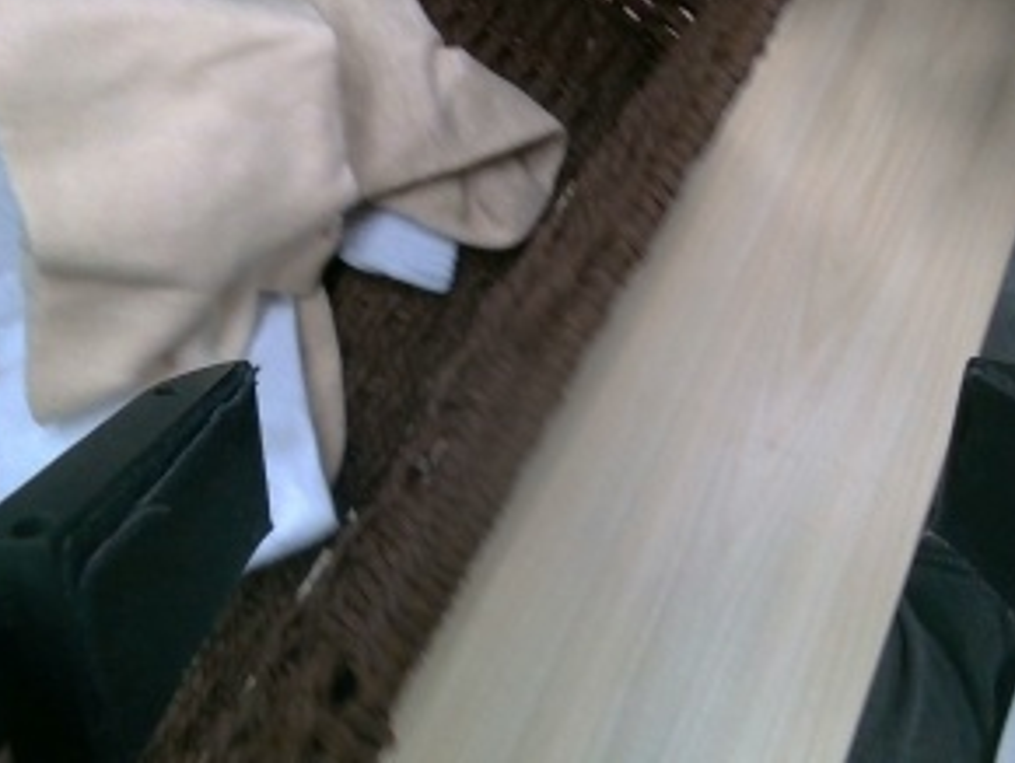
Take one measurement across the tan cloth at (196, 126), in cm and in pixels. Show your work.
True size ≈ 13.3 cm
Opposite edges: (7, 169), (478, 63)
Apparent size = √((478 - 7)² + (169 - 63)²) = 483 px
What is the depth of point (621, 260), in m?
0.146
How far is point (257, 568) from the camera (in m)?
0.210
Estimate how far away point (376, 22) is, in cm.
23.0
